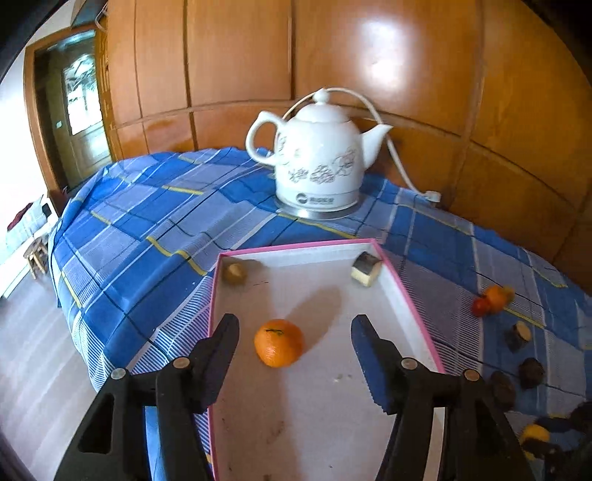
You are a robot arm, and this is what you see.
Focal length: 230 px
From the camera, how far is the spot at pixel [174, 153]?
1) 673.1cm
2) 64.0cm
3) 307.3cm
4) 140.3cm
2
What is the distance between the camera and the spot at pixel [440, 356]?
1) 18.4cm
2) 10.8cm
3) 31.2cm
4) 6.3cm
1
Give me the range from the camera to the spot at pixel [282, 318].
1) 12.0cm
2) 22.2cm
2
Compute the norm of the vector from the spot at pixel [437, 143] to the spot at pixel [440, 356].
1) 39.5cm
2) 19.0cm
3) 57.0cm
4) 27.4cm
1
how far between the spot at pixel [181, 422] and the spot at pixel [355, 83]
1) 11.2cm
2) 52.7cm
3) 24.3cm
2
Depth order question: does the spot at pixel [181, 422] come after the spot at pixel [437, 143] going away from the camera?
1) Yes
2) No
2
